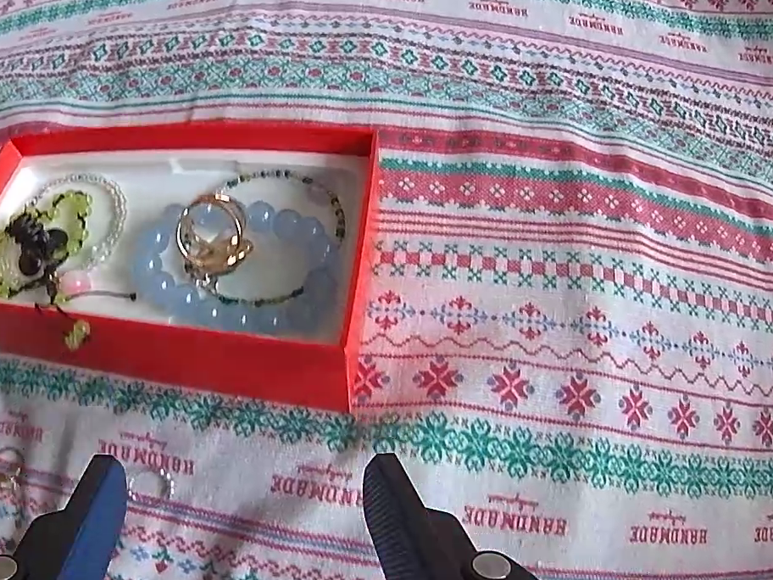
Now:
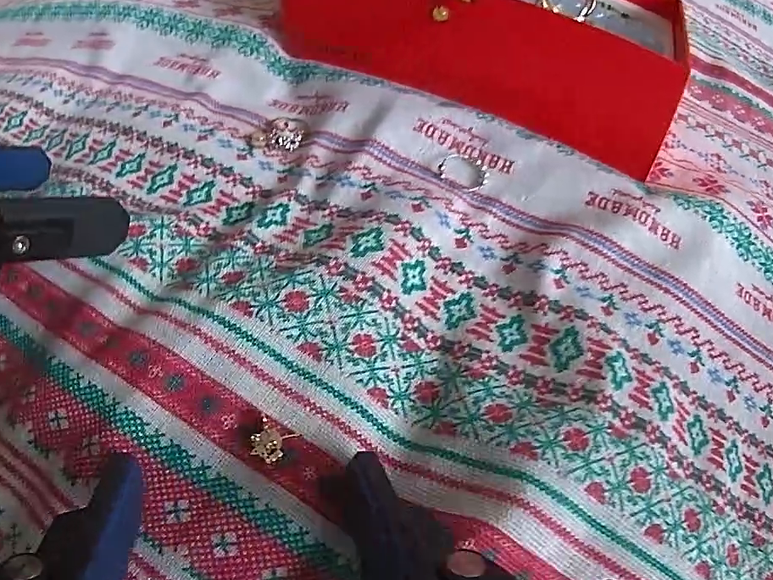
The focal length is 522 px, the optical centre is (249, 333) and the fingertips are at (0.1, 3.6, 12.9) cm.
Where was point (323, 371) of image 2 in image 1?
out of view
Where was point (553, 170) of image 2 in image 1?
[234, 458]
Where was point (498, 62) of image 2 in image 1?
[150, 361]
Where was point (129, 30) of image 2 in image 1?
out of view
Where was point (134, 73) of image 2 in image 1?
out of view
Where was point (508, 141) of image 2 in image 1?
[184, 439]
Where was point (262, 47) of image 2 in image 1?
out of view
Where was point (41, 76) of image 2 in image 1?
out of view
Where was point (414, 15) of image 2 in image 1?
[56, 338]
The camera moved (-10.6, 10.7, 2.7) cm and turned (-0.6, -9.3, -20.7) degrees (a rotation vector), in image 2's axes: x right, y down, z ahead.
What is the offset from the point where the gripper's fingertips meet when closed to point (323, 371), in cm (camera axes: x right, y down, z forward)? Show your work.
Match in image 1: out of view, so can't triangulate
Estimated depth ~ 13.8 cm
Right of the camera = (x - centre x) * depth / focal length = (323 - 249) * 13.8 / 522 = 2.0 cm
Down from the camera = (y - centre y) * depth / focal length = (371 - 333) * 13.8 / 522 = 1.0 cm
From the fingertips = (right, down, depth) - fingertips = (2.0, 1.0, 13.8) - (0.1, 3.6, 12.9) = (1.9, -2.6, 0.9) cm
Would closing now pinch that exact spot? no
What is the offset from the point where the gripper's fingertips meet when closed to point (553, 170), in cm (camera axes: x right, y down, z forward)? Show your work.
Match in image 1: (234, 458)
Lens distortion: too large to triangulate
Estimated depth ~ 16.4 cm
Right of the camera ~ 11.4 cm
Down from the camera ~ -6.1 cm
From the fingertips = (right, down, depth) - fingertips = (11.4, -6.1, 16.4) - (0.1, 3.6, 12.9) = (11.3, -9.7, 3.5) cm
Would closing now pinch that exact spot? no
